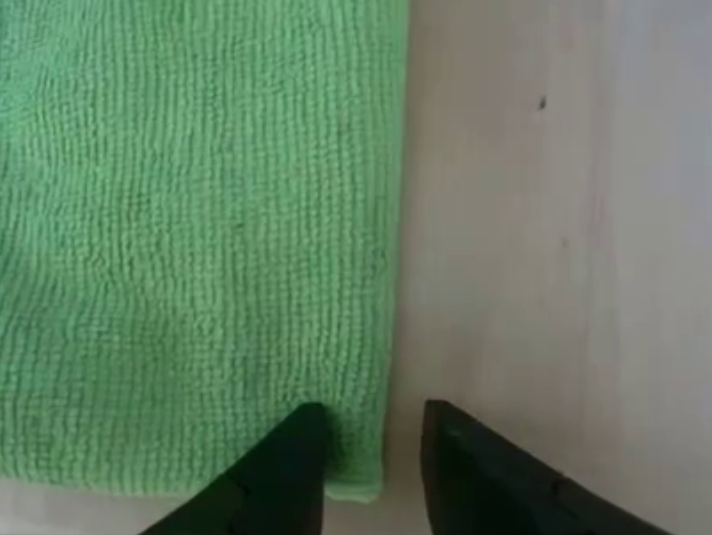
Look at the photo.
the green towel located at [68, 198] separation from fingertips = 7.6 cm
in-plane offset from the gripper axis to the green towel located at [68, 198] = left by 6.1 cm / up by 3.9 cm
